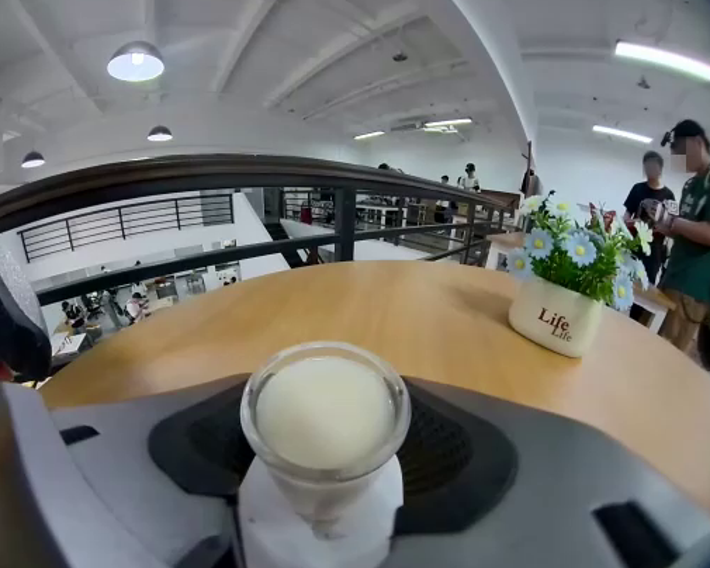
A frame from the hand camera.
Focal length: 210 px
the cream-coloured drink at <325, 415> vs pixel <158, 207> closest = The cream-coloured drink at <325, 415>
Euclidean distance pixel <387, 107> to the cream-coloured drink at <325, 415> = 6.17m
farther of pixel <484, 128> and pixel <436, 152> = Pixel <436, 152>
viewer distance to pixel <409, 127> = 4.63m
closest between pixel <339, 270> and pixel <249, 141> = Pixel <339, 270>
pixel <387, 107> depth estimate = 4.34m
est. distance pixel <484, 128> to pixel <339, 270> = 6.46m
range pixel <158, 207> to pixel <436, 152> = 7.58m
